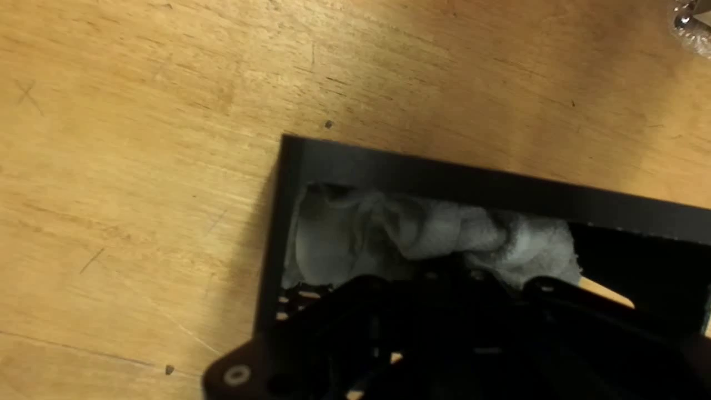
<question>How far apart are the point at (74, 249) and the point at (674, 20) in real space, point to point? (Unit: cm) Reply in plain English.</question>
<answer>~37.1 cm</answer>
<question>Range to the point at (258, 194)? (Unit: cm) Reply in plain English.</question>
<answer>Approximately 22.8 cm.</answer>
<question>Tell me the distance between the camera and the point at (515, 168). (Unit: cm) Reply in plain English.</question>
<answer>The camera is 24.9 cm from the point at (515, 168).</answer>
